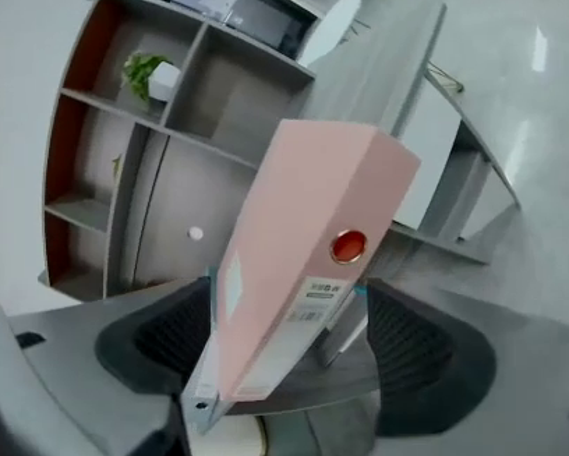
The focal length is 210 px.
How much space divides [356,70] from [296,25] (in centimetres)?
357.9

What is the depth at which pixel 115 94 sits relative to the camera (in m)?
0.40

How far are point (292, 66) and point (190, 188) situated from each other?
1.443 ft

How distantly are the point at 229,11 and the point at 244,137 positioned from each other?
331.1 centimetres

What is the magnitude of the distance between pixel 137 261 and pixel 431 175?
84.2 cm

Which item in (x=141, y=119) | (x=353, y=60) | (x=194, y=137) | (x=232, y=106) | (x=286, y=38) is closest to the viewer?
(x=353, y=60)

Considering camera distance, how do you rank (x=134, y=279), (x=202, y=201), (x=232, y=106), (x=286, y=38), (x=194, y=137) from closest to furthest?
(x=194, y=137)
(x=232, y=106)
(x=202, y=201)
(x=134, y=279)
(x=286, y=38)

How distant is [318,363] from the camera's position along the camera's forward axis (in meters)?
0.74

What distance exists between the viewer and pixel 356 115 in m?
0.22

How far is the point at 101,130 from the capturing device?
0.44m

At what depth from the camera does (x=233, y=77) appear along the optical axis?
1.508 ft

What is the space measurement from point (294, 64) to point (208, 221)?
51.1cm

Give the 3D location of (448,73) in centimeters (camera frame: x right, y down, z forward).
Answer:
(86.6, -75.3, 72.5)

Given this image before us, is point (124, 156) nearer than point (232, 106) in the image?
Yes

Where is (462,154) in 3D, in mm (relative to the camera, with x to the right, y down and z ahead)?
(374, -136, 341)

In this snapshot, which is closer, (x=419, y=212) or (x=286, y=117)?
(x=419, y=212)

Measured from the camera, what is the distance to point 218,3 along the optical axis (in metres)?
1.92

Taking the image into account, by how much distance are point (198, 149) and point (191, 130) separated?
0.192 feet

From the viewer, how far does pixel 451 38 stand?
2.251 ft

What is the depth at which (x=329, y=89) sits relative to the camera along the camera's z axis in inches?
12.16

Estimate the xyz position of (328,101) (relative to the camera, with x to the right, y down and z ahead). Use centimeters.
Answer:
(7.4, -20.9, 30.3)

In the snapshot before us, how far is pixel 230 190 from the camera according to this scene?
0.62m

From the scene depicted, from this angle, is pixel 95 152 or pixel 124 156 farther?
pixel 95 152
